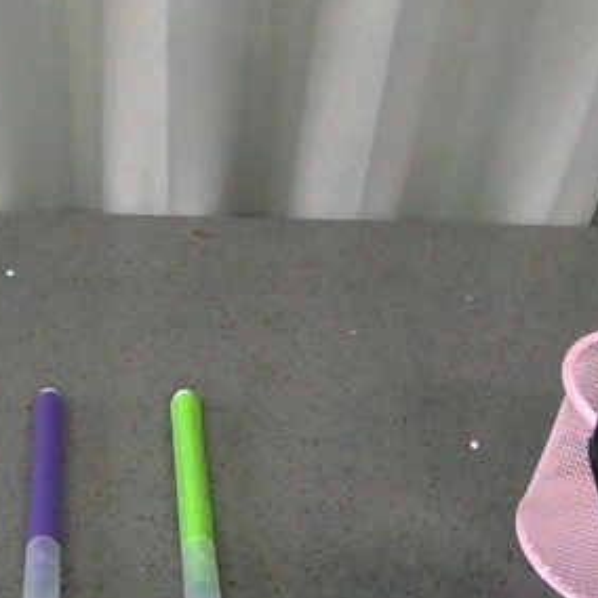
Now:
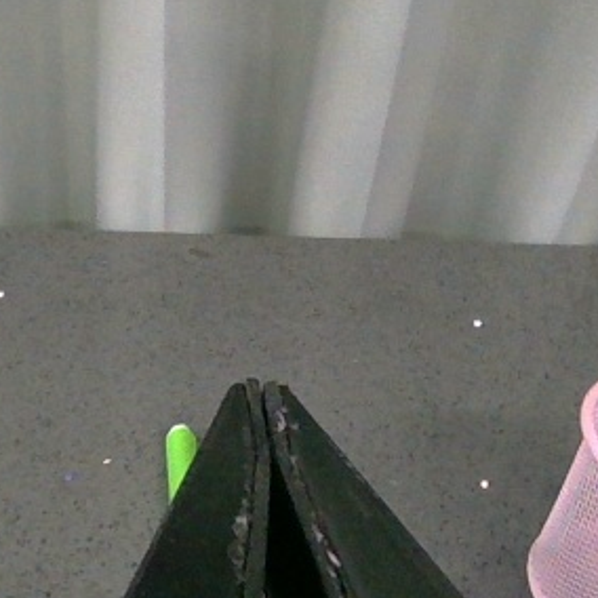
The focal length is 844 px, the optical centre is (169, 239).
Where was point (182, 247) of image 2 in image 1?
[185, 229]
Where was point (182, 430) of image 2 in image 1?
[186, 395]
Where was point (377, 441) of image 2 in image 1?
[373, 405]
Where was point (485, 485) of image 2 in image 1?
[475, 445]
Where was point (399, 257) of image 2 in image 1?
[394, 238]
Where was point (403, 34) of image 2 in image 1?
[396, 21]
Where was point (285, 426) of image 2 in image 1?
on the gripper
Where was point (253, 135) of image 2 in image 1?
[253, 121]
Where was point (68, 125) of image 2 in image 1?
[75, 112]
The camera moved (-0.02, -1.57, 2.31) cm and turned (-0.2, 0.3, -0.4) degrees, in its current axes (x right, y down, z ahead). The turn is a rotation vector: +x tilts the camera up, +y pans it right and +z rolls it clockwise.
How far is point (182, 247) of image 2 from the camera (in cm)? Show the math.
Same point in image 1: (185, 229)
Lens distortion: small
With the camera's turn undone = (185, 229) rotated by (0.2, -0.3, 0.4) degrees = (181, 226)
Disparity in y = 226 - 247 = -21 px
Pixels from centre = 226 - 239 = -13 px
Depth = (focal length · move down - pixels from centre · move ahead) / disparity = (844 · (-1.57) - (-13) · 2.31) / (-21) = (-1325.08 - (-30.03)) / (-21) = -1295.05 / (-21) = 61.7 cm
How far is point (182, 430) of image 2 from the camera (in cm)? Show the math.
Same point in image 1: (186, 395)
Lens distortion: small
With the camera's turn undone = (186, 395) rotated by (0.2, -0.3, 0.4) degrees = (180, 392)
Disparity in y = 392 - 430 = -38 px
Pixels from centre = 392 - 239 = 153 px
Depth = (focal length · move down - pixels from centre · move ahead) / disparity = (844 · (-1.57) - 153 · 2.31) / (-38) = (-1325.08 - 353.43) / (-38) = -1678.51 / (-38) = 44.2 cm
